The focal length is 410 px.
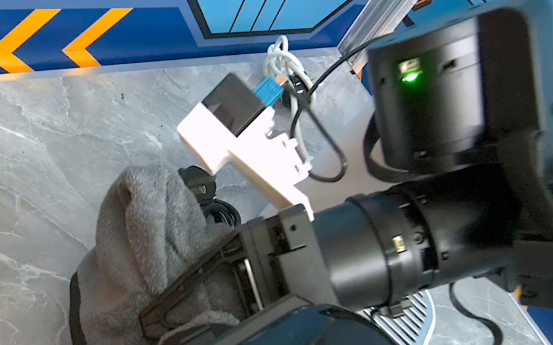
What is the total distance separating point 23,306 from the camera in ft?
0.929

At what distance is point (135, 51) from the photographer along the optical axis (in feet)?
1.722

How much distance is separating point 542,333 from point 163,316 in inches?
22.46

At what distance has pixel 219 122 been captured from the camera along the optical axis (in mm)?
248

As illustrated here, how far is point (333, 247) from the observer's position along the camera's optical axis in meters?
0.218

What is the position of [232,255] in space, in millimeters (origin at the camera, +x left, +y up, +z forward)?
(24, -40, 214)

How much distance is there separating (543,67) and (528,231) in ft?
0.221

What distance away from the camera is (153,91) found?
1.612 feet

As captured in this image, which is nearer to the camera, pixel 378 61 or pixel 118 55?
pixel 378 61

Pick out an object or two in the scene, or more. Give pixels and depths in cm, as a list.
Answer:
- grey terry cloth (145, 249): 21.5 cm

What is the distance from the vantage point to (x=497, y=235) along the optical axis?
9.15 inches

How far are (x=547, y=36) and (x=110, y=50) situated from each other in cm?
43.0

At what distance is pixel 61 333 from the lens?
28.7 cm

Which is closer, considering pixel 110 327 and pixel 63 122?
pixel 110 327

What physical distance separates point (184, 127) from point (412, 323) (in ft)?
1.188

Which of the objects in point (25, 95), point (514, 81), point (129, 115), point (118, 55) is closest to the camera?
point (514, 81)

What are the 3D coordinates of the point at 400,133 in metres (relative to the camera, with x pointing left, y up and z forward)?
(-0.056, 0.015, 0.226)

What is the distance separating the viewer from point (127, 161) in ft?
1.364
